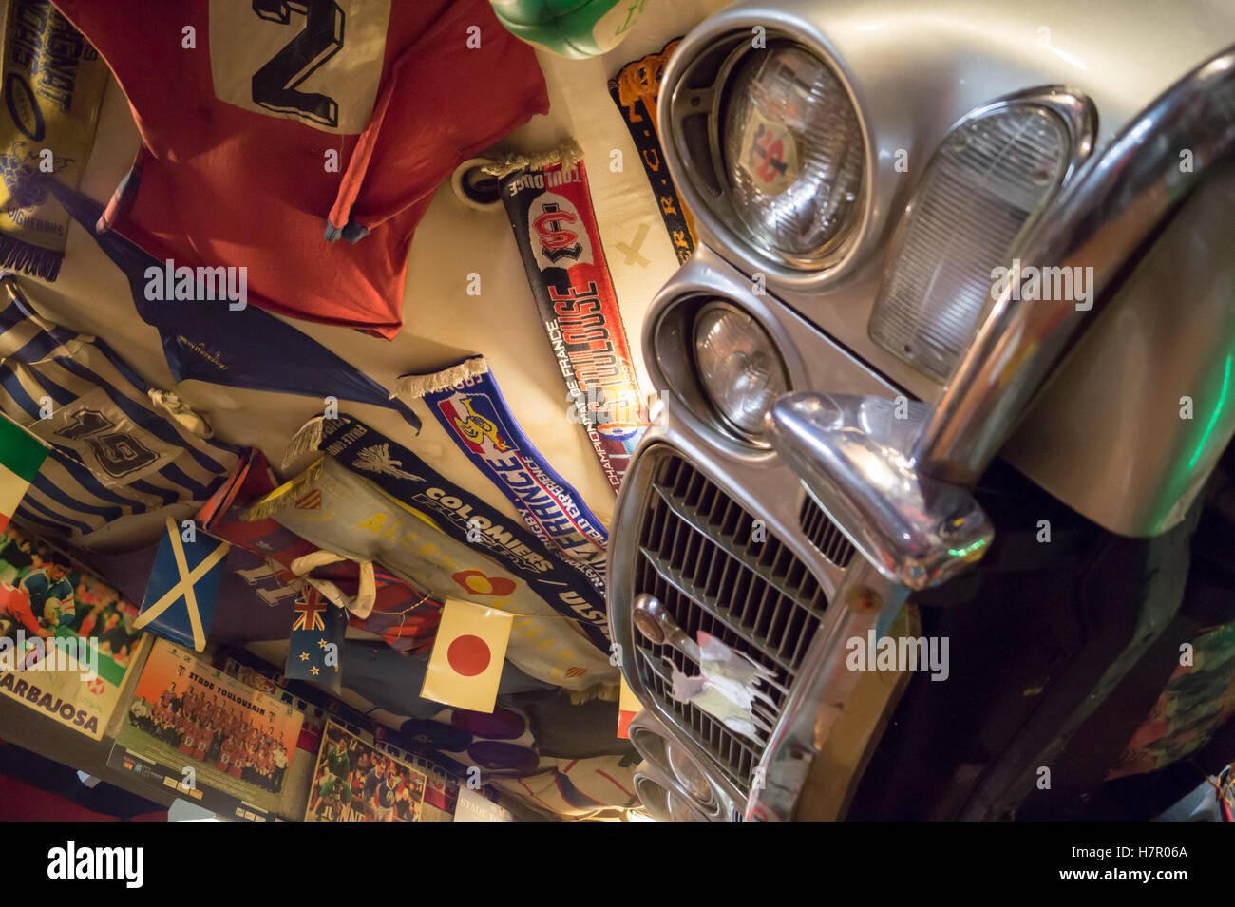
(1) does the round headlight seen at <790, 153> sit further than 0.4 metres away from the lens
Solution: yes
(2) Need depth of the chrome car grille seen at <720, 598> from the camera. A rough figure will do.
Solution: 0.97 metres
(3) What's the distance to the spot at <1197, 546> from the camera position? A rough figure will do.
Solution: 0.74 metres
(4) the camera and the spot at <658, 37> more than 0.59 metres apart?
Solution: yes
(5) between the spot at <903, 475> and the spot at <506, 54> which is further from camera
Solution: the spot at <506, 54>
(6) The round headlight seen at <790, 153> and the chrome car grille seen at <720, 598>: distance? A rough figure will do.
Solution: 0.43 metres
